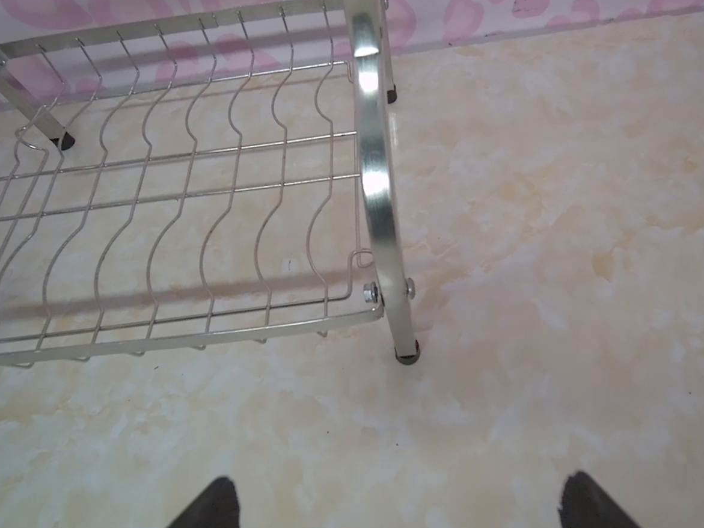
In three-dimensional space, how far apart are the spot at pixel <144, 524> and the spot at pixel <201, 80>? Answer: Roughly 36.5 cm
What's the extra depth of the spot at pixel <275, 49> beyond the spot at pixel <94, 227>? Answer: Roughly 7.3 cm
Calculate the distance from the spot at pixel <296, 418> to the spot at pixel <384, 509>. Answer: Roughly 7.1 cm
